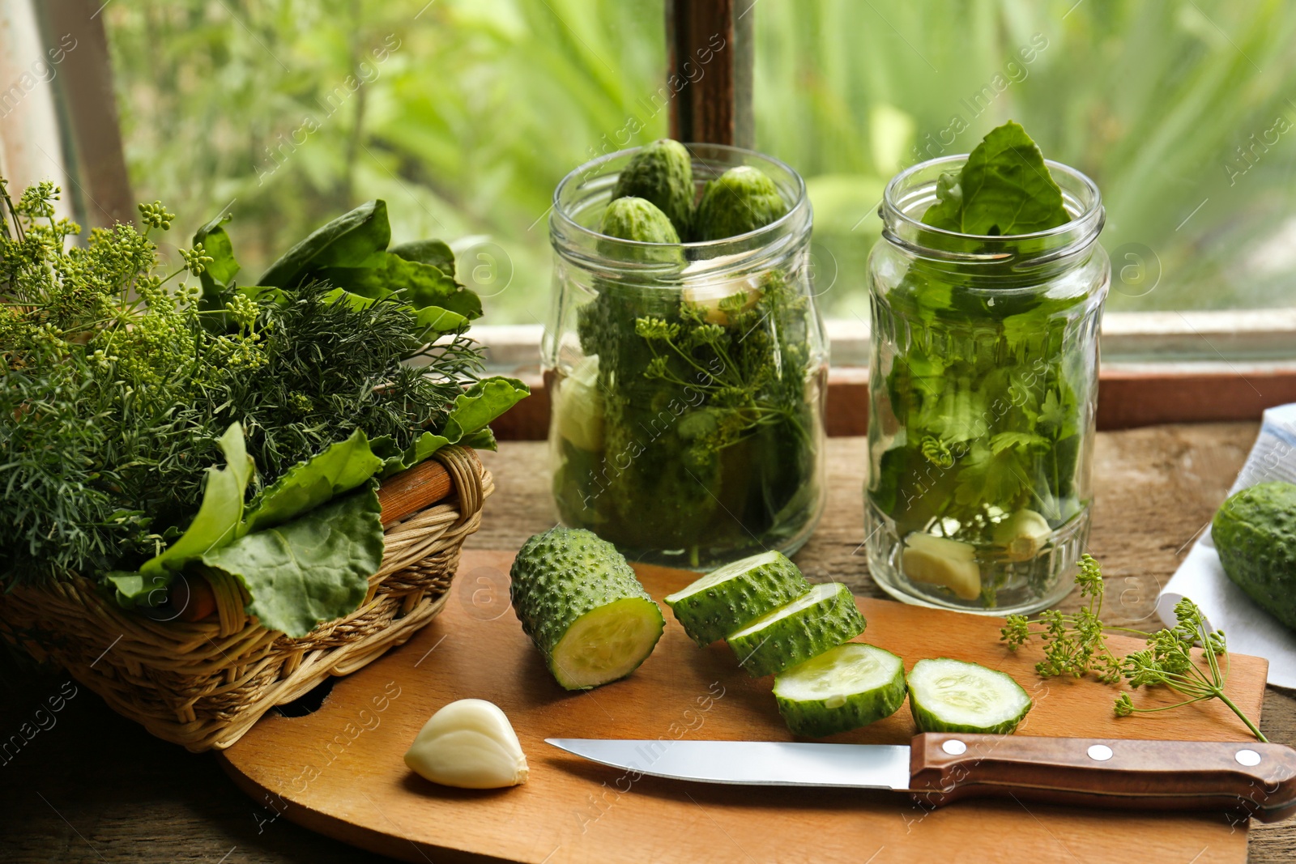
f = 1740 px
[request] Jaw opening for the garlic clove seen at (468, 747) (mm)? Roughly is fine. Number only.
[reply] 26
[request] Between the glass jar rim seen at (703, 245) and the garlic clove seen at (468, 747), how far is it (mm)? Roughly is fine. Number only.
[reply] 168
[request] How much does the glass jar rim seen at (703, 245) measure along its longest side (mm)? Roughly is fine. Number only.
[reply] 82
